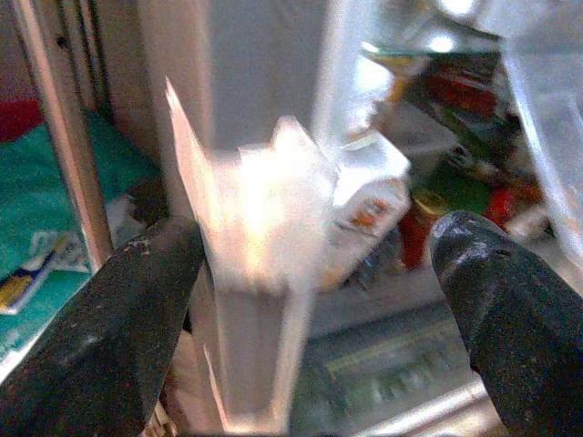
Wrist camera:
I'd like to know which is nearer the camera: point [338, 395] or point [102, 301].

point [102, 301]

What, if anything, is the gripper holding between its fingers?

The gripper does not appear to be holding anything between its fingers.

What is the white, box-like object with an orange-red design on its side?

A carton

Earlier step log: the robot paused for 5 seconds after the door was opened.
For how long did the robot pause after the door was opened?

5 seconds

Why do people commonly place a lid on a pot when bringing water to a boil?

A lid traps heat and steam, so the water boils sooner.

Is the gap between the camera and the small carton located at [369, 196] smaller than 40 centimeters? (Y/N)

Y

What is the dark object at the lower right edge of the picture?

A gripper finger

